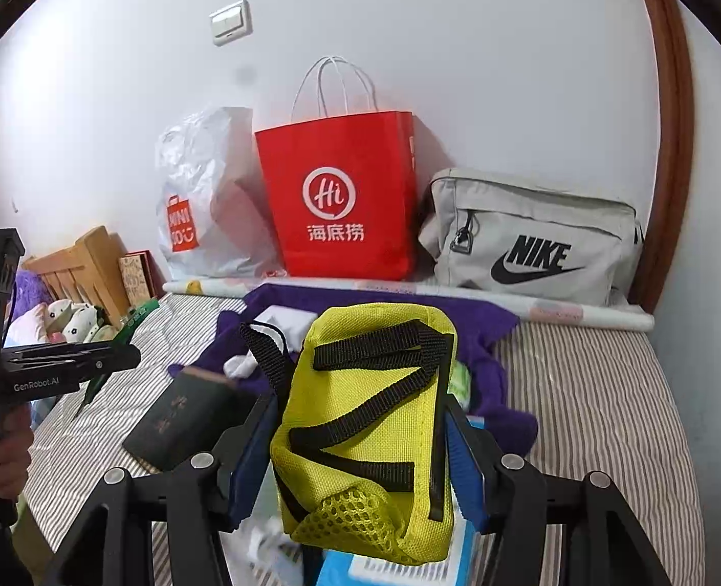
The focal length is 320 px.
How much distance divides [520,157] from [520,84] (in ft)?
0.429

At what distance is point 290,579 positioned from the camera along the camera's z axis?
0.452 feet

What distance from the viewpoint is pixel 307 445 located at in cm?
10.0

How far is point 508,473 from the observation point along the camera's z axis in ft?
0.211

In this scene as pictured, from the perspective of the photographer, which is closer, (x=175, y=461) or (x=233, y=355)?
(x=175, y=461)

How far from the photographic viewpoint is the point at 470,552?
0.434ft

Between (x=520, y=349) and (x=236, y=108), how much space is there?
575 millimetres

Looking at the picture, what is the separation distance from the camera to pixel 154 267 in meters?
0.831

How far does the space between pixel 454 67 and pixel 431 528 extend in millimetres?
557

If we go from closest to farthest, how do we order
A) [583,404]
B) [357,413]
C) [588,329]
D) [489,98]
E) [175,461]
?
[357,413], [175,461], [583,404], [588,329], [489,98]

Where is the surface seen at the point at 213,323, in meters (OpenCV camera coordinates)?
(-0.240, 0.047, 0.475)

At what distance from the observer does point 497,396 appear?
262 mm

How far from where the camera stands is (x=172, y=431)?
221mm

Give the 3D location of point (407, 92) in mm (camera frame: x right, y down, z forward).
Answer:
(76, -332, 443)

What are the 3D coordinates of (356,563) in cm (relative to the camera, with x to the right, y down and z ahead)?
(-0.2, 15.7, 13.4)

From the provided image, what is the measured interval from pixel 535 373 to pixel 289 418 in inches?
12.57

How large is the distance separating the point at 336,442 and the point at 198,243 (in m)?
0.504

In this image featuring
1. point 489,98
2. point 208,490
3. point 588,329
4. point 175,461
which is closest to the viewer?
point 208,490

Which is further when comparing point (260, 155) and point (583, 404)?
point (260, 155)

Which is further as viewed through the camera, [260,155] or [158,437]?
[260,155]

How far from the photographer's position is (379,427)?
10.4 centimetres

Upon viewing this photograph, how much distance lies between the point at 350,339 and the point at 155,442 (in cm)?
22.0

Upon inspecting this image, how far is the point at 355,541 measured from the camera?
76 mm
